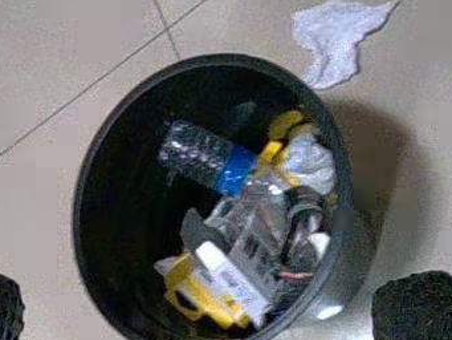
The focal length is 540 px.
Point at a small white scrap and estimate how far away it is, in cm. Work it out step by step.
Position in the image: (332, 27)
Opposite edges: (345, 0), (345, 80)
Size in pixels = 80 - 0 = 80 px
Real size ~ 9.6 cm
Depth = focal length * real size / size in pixels = 540 * 9.6 / 80 = 64.8 cm
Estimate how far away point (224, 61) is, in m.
0.46
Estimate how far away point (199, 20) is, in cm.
76.1
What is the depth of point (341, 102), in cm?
64.6
